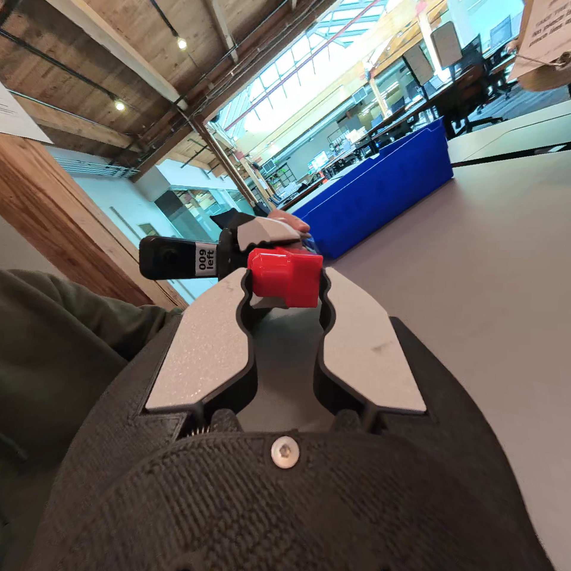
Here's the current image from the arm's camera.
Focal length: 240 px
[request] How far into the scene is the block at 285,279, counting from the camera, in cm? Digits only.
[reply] 13.6
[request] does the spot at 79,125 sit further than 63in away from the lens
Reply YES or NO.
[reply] YES.
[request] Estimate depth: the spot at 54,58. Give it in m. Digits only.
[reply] 2.664
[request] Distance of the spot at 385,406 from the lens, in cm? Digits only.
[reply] 6.3
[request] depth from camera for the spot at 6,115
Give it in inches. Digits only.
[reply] 29.6
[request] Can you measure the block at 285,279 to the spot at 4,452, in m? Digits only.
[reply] 0.340
